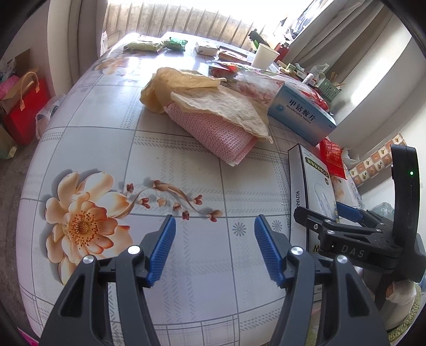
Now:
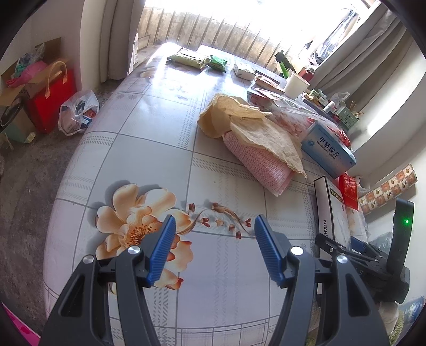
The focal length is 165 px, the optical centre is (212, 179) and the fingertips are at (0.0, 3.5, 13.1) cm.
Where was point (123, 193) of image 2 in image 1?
[65, 182]
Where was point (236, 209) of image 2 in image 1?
[183, 185]
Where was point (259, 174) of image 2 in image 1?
[209, 143]
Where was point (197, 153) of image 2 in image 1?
[140, 131]
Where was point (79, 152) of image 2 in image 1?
[36, 152]
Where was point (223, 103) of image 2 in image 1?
[165, 75]
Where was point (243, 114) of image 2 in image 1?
[192, 84]
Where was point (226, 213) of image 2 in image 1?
[169, 190]
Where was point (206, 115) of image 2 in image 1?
[149, 90]
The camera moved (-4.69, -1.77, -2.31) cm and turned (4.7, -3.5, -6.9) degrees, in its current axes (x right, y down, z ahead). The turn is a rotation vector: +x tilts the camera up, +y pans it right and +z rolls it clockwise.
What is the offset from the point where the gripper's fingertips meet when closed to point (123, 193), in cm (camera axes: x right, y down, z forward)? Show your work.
In image 1: (65, 182)
Lens distortion: too large to triangulate
Depth by eye ≈ 14.3 cm
Right of the camera ≈ -8.8 cm
Down from the camera ≈ 1.3 cm
Offset = (right, down, depth) - fingertips = (-8.8, 1.3, 14.3) - (0.0, 3.5, 13.1) = (-8.8, -2.2, 1.2) cm
Would the fingertips close on that exact spot? no
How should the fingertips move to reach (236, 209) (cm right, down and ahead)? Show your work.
In image 1: (183, 185)
Lens distortion: small
With the camera's turn undone = (183, 185) rotated by (-4.7, 3.5, 6.9) degrees = (192, 196)
Parallax in x = 192 - 236 = -44 px
Pixels from centre = 192 - 212 = -20 px
Depth = (focal length × move right - pixels from centre × move ahead) / parallax = (165 × (-4.69) - (-20) × (-2.31)) / (-44) = (-773.85 - 46.2) / (-44) = -820.05 / (-44) = 18.6 cm
Right of the camera = (x - centre x) × depth / focal length = (236 - 212) × 18.6 / 165 = 2.7 cm
Down from the camera = (y - centre y) × depth / focal length = (209 - 179) × 18.6 / 165 = 3.4 cm
Offset = (right, down, depth) - fingertips = (2.7, 3.4, 18.6) - (0.0, 3.5, 13.1) = (2.7, -0.1, 5.5) cm
Would the fingertips close on that exact spot? no
